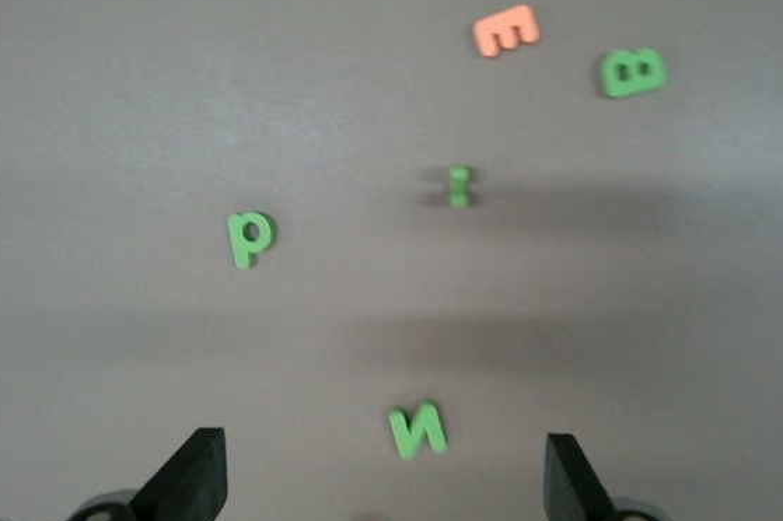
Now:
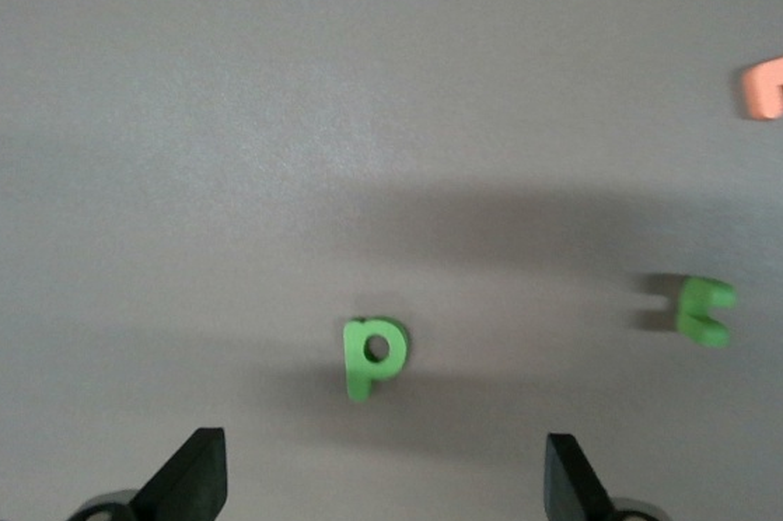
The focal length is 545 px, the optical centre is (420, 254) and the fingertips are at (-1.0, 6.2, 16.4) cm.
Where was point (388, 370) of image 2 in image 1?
[261, 244]
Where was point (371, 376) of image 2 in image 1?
[250, 250]
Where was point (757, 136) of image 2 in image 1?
[485, 69]
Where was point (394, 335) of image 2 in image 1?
[261, 221]
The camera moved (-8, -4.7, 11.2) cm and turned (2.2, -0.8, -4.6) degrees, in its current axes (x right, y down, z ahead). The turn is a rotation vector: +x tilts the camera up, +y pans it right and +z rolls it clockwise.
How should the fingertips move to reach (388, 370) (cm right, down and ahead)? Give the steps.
Match in image 1: (261, 244)
Lens distortion: small
With the camera's turn undone = (261, 244) rotated by (-2.2, 0.8, 4.6) degrees = (270, 253)
Disparity in x = 270 - 388 = -118 px
Pixels from centre = 270 - 420 = -150 px
Depth = (focal length * move right - pixels from centre * move ahead) / disparity = (545 * (-8) - (-150) * 11.2) / (-118) = (-4360 - (-1680)) / (-118) = -2680 / (-118) = 22.7 cm
Right of the camera = (x - centre x) * depth / focal length = (388 - 420) * 22.7 / 545 = -1.3 cm
Down from the camera = (y - centre y) * depth / focal length = (370 - 254) * 22.7 / 545 = 4.8 cm
Offset = (right, down, depth) - fingertips = (-1.3, 4.8, 22.7) - (-1.0, 6.2, 16.4) = (-0.3, -1.4, 6.3) cm
Between the fingers? no
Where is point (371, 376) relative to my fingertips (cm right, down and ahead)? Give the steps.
Match in image 1: (250, 250)
Lens distortion: small
With the camera's turn undone = (250, 250) rotated by (-2.2, 0.8, 4.6) degrees = (258, 258)
Disparity in y = 258 - 376 = -118 px
Pixels from centre = 258 - 254 = 4 px
Depth = (focal length * move down - pixels from centre * move ahead) / disparity = (545 * (-4.7) - 4 * 11.2) / (-118) = (-2561.5 - 44.8) / (-118) = -2606.3 / (-118) = 22.1 cm
Right of the camera = (x - centre x) * depth / focal length = (371 - 420) * 22.1 / 545 = -2.0 cm
Down from the camera = (y - centre y) * depth / focal length = (376 - 254) * 22.1 / 545 = 4.9 cm
Offset = (right, down, depth) - fingertips = (-2.0, 4.9, 22.1) - (-1.0, 6.2, 16.4) = (-1.0, -1.3, 5.7) cm
Between the fingers? no
